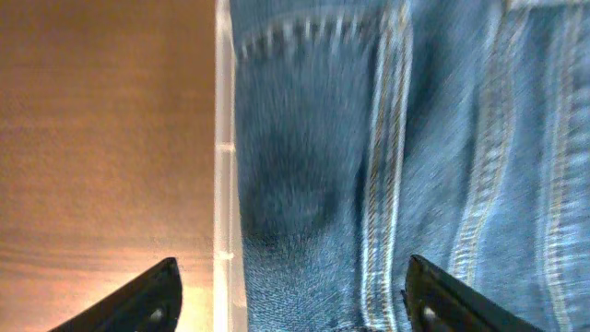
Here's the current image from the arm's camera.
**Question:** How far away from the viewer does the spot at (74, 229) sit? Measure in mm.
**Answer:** 290mm

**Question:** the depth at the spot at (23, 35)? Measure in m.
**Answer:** 0.286m

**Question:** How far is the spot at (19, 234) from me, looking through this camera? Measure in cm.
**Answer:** 29.4cm

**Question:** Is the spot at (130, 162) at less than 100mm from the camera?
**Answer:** No

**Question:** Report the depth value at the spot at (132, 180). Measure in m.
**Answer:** 0.284m

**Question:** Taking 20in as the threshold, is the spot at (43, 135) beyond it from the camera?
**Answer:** No

